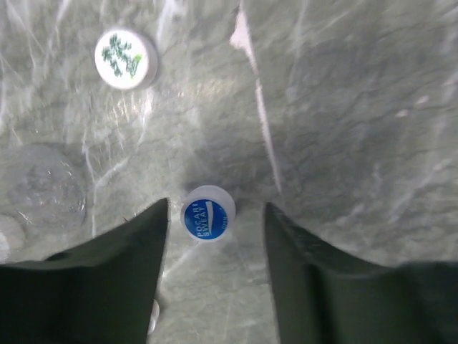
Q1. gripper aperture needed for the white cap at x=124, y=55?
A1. Roughly 3cm.

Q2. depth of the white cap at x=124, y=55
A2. Its depth is about 14cm.

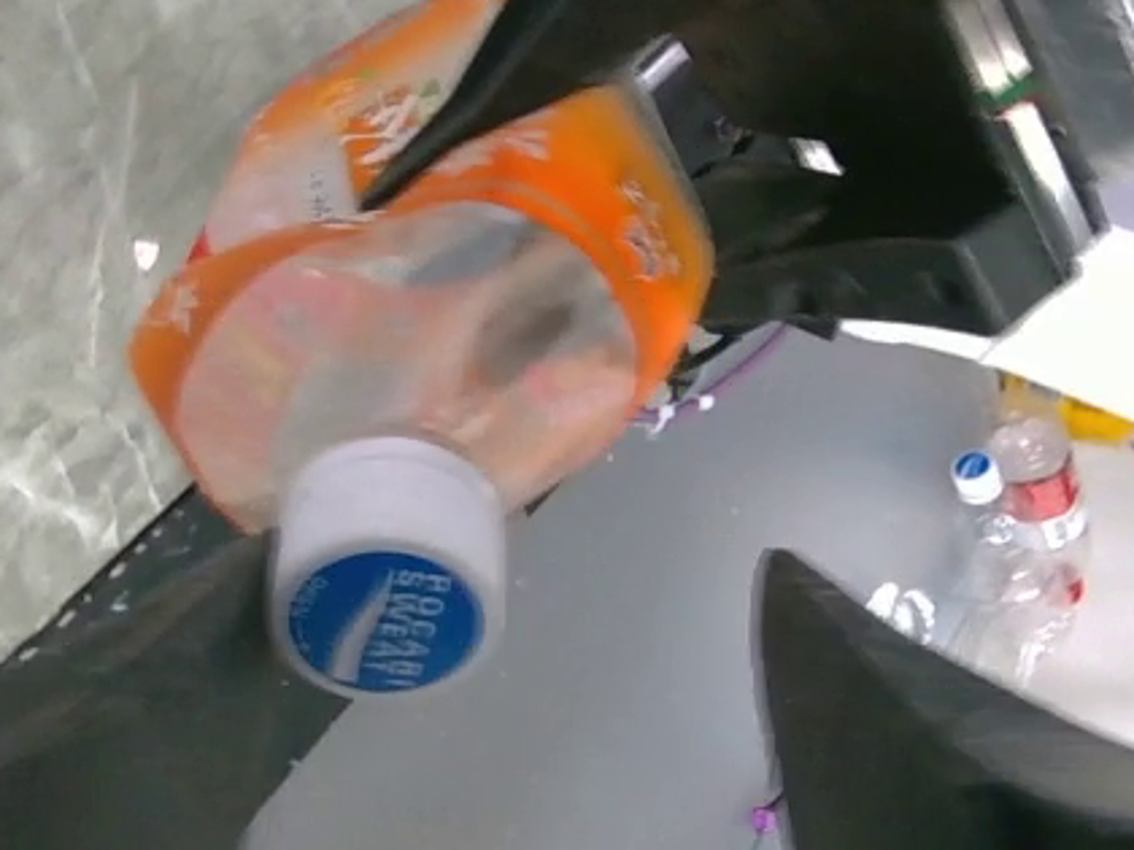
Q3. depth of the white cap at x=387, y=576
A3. Its depth is about 13cm.

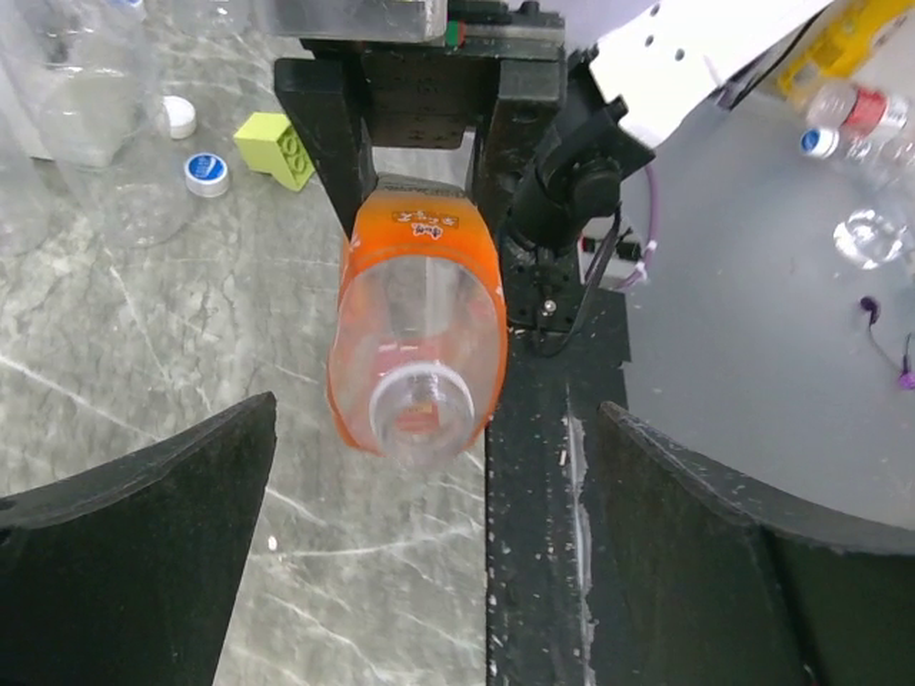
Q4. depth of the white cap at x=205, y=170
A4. Its depth is about 41cm.

